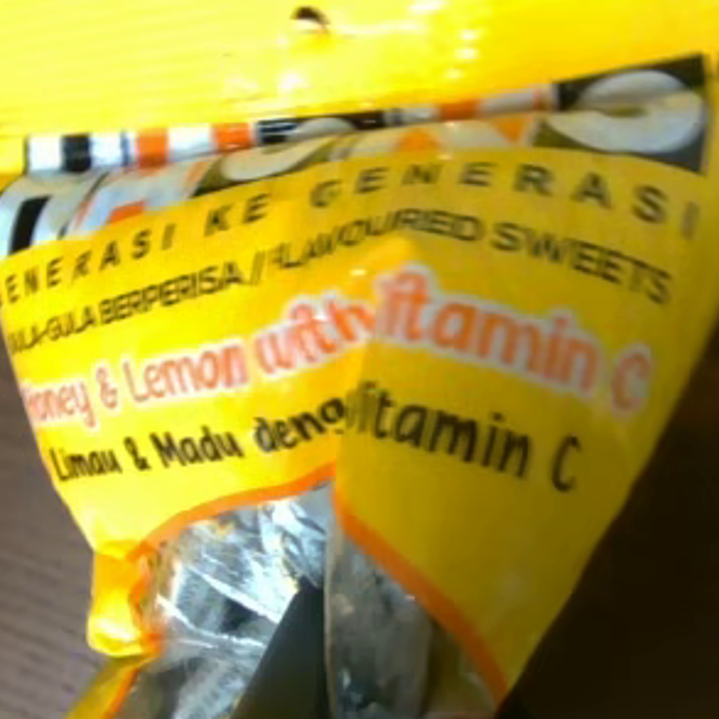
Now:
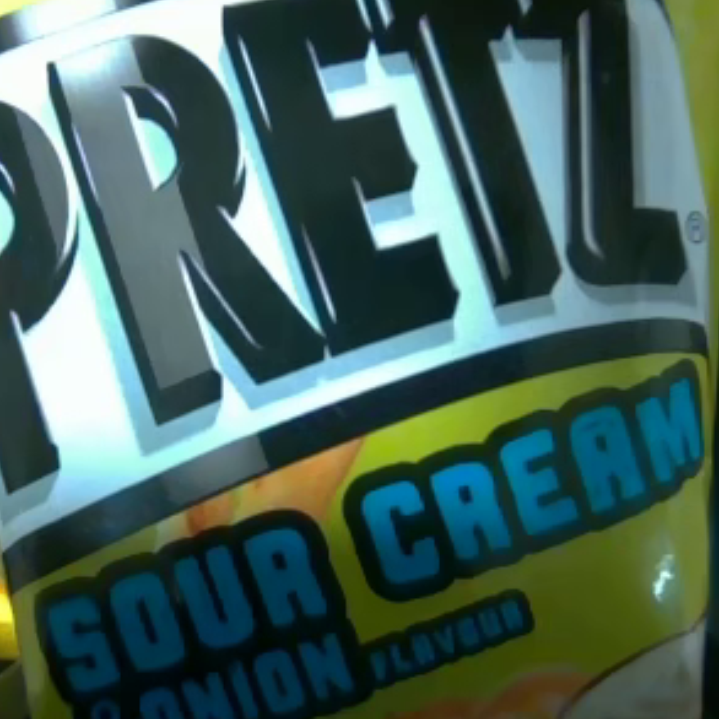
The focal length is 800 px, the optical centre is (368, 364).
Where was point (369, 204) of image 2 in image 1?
out of view
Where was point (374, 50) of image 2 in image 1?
out of view
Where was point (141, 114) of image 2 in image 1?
out of view
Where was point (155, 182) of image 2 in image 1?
out of view
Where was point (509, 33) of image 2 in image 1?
out of view
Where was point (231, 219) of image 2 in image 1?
out of view
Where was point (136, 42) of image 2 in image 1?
out of view
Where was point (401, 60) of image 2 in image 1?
out of view
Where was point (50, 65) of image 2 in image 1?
out of view
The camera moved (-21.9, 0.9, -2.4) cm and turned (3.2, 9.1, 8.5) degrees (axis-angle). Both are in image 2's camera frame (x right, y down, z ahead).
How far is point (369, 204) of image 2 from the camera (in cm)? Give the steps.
Match in image 1: out of view, so can't triangulate
Depth by eye ~ 6.3 cm
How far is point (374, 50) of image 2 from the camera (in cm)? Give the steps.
Match in image 1: out of view, so can't triangulate
Depth by eye ~ 6.3 cm
